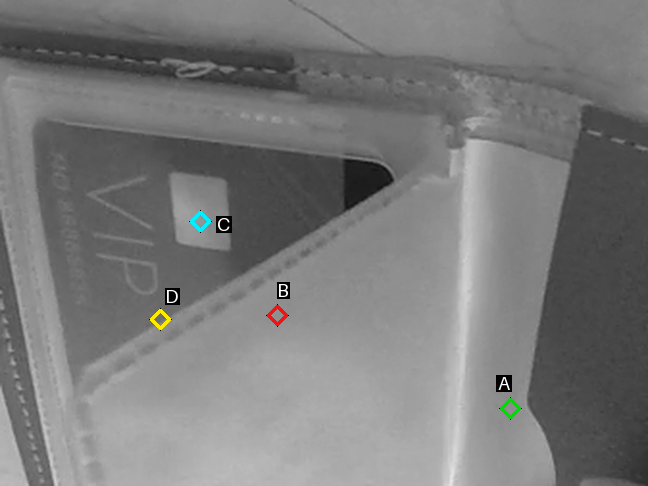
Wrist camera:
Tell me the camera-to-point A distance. I'd estimate 10.8 centimeters.
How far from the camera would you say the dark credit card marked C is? Around 11.4 centimeters.
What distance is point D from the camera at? 12.3 centimeters.
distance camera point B That's 7.6 centimeters.
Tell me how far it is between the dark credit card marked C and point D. Best guess: 2.0 centimeters.
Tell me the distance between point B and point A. Around 4.8 centimeters, point to point.
